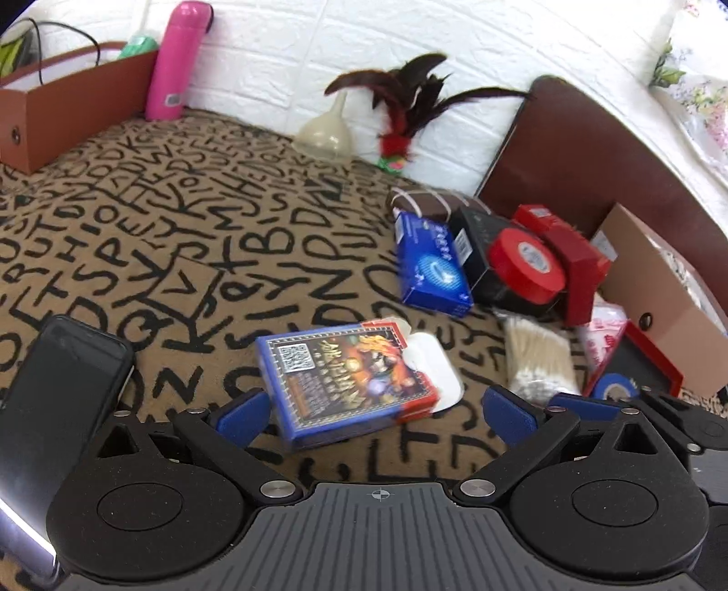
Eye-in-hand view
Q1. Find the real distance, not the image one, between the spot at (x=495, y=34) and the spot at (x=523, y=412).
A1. approximately 19.6 inches

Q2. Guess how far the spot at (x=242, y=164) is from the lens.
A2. approximately 13.2 inches

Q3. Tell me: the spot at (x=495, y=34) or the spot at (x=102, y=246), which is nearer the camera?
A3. the spot at (x=102, y=246)

